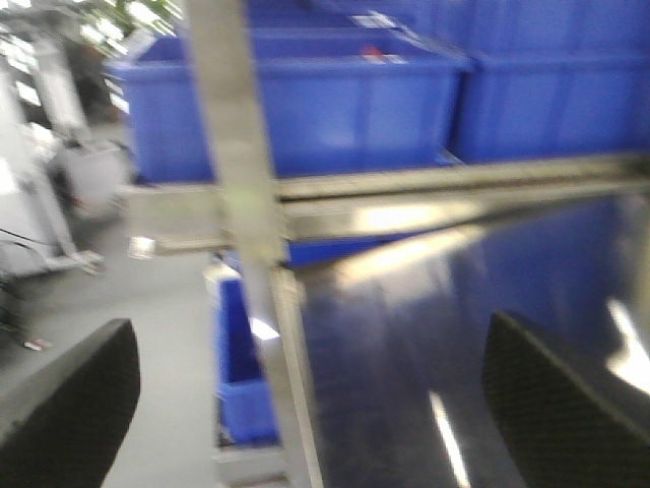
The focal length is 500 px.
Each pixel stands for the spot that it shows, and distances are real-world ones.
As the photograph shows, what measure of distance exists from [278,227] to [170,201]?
14.6 cm

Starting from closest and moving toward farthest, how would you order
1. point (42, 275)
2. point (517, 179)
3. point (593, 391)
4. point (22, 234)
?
point (593, 391) < point (517, 179) < point (22, 234) < point (42, 275)

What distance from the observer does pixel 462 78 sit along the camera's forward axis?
29.81 inches

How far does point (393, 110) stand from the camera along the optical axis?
0.713 metres

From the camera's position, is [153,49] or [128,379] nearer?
[128,379]

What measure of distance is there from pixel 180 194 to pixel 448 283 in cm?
35.4

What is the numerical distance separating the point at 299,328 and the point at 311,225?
0.539 feet

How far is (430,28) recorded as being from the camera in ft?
2.906

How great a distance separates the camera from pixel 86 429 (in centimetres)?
9.6

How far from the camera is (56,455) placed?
8.6 cm

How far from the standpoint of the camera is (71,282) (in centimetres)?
217.7

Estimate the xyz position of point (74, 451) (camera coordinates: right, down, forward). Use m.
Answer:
(-0.043, 0.042, 0.092)

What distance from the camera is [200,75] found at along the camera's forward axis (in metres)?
0.544

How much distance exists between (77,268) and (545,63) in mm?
2128

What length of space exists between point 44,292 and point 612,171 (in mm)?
2110

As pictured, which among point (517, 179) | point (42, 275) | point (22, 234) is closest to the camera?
point (517, 179)

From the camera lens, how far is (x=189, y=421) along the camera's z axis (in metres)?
1.454

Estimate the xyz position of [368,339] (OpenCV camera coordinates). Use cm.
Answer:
(5.9, 12.1, 52.8)

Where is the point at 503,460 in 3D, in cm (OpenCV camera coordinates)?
(14.8, 18.2, 39.1)

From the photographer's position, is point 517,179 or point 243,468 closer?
point 517,179

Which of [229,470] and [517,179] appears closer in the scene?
[517,179]

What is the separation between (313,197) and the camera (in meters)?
0.703

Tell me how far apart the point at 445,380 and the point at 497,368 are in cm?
38.1
